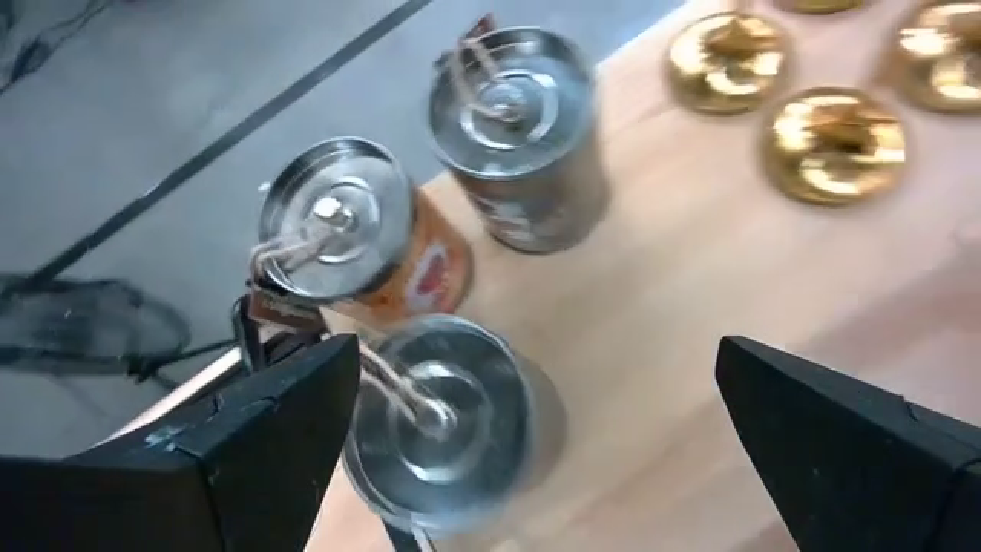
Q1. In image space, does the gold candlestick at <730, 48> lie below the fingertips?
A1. no

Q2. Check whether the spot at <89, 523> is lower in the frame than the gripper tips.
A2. yes

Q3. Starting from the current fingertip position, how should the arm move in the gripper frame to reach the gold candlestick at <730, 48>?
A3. 4.6 in right, 3.3 in up, 7.8 in forward

